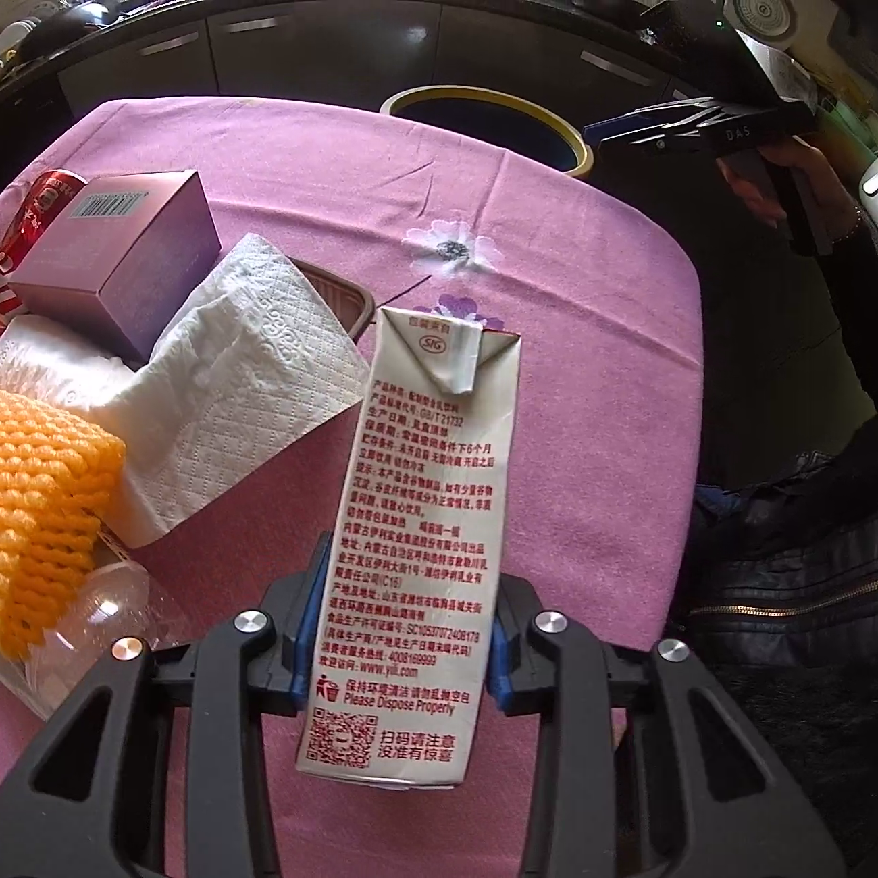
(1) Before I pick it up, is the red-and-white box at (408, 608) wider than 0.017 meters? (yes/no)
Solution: yes
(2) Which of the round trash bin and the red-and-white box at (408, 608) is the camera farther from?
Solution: The round trash bin sits farther back.
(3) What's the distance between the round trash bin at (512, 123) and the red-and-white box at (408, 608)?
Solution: I'd say 0.548 meters.
